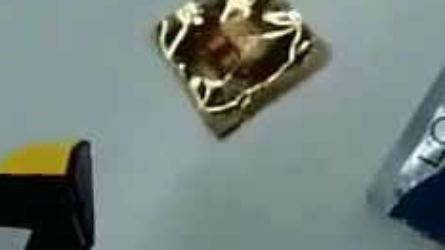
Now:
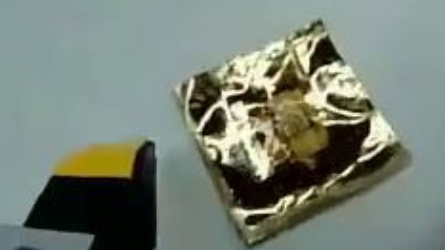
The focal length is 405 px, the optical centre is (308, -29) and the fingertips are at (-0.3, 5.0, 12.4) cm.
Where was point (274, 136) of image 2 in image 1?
[227, 51]
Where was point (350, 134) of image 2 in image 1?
[284, 40]
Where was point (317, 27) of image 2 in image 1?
out of view
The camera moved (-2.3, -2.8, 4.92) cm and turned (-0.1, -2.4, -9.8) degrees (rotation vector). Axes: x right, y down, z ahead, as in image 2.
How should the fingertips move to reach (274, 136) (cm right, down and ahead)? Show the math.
In image 1: (227, 51)
Lens distortion: too large to triangulate
Estimated depth ≈ 13.0 cm
Right of the camera ≈ -1.2 cm
Down from the camera ≈ 5.6 cm
Offset = (right, down, depth) - fingertips = (-1.2, 5.6, 13.0) - (-0.3, 5.0, 12.4) = (-0.9, 0.6, 0.6) cm
Is that point where the fingertips would close? maybe
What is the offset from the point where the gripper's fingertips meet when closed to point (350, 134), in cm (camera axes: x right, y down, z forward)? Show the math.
In image 1: (284, 40)
Lens distortion: too large to triangulate
Estimated depth ≈ 13.1 cm
Right of the camera ≈ 1.4 cm
Down from the camera ≈ 5.6 cm
Offset = (right, down, depth) - fingertips = (1.4, 5.6, 13.1) - (-0.3, 5.0, 12.4) = (1.7, 0.6, 0.7) cm
Is that point where the fingertips would close? maybe
